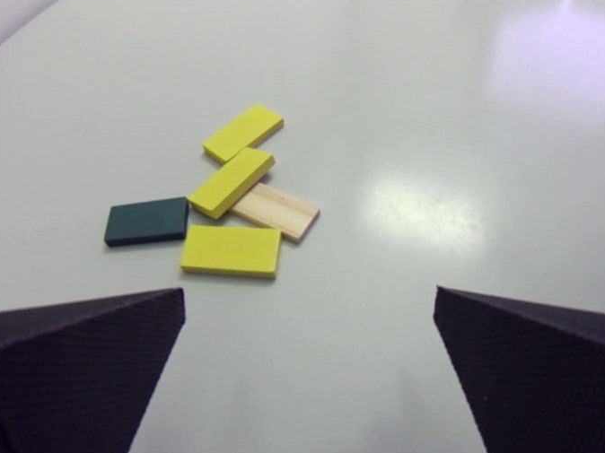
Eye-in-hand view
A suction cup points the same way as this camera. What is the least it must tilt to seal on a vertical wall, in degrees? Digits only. 56
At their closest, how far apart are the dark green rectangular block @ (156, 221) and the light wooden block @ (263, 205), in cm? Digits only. 2.2
